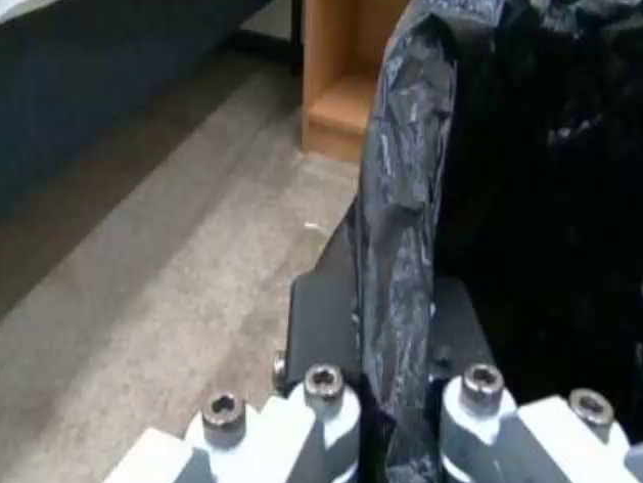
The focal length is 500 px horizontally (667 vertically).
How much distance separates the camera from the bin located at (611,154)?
The depth is 0.177 metres.

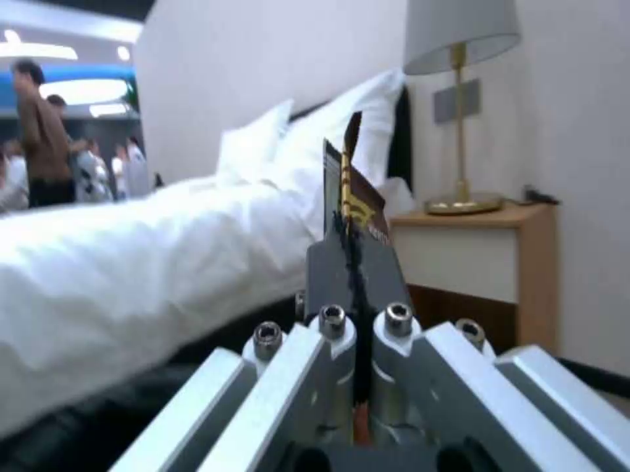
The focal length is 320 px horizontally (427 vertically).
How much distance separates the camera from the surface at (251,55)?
The depth is 2.140 metres.

